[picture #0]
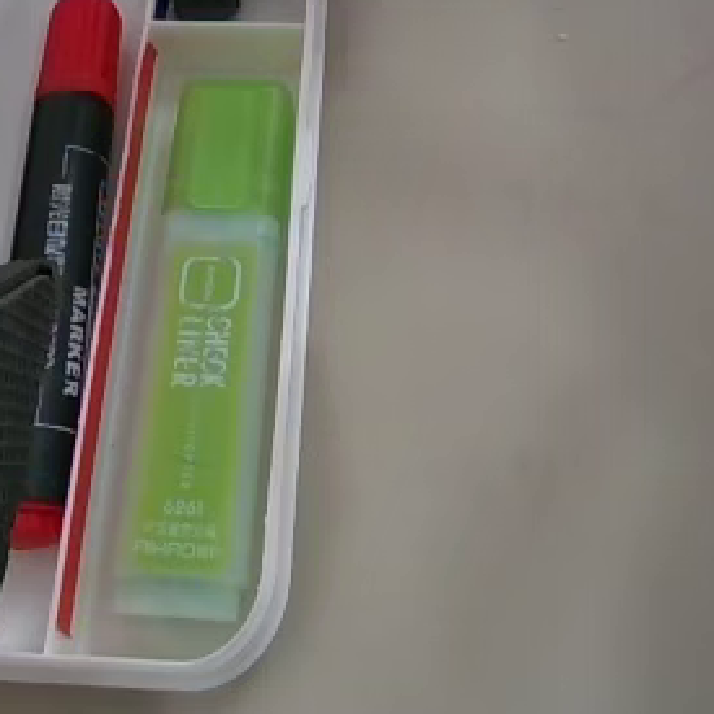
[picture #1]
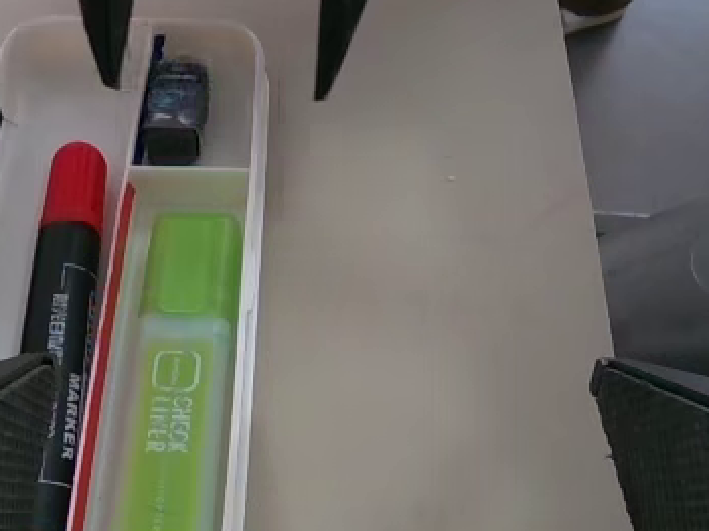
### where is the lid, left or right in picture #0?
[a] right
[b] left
b

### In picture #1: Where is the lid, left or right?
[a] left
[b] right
a

